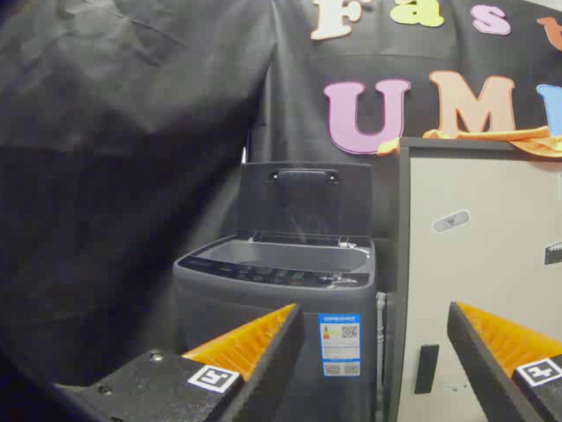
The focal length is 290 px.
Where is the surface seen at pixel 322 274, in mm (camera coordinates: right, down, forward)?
(61, 117, 445)

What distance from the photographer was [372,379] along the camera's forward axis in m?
0.379

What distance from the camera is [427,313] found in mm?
352

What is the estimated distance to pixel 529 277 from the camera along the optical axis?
299 mm

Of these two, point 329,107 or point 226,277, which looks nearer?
point 226,277

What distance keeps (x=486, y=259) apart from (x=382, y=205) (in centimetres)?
55.2

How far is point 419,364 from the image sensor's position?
1.136ft

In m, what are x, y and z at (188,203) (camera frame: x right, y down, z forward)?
(-0.247, -0.019, 0.725)

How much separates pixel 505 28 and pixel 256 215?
1.281 m

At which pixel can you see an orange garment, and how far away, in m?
[512,140], 0.298 m

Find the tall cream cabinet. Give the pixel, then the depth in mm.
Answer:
(495,275), 319 mm

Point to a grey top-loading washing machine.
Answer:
[306, 354]

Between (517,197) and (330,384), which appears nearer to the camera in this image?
(517,197)

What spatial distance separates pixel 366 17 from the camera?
847mm

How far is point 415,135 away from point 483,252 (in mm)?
618

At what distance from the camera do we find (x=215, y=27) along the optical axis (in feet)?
2.260

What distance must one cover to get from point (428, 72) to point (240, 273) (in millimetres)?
923

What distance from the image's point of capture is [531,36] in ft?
2.048

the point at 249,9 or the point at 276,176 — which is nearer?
the point at 276,176

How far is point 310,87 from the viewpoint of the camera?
0.937m
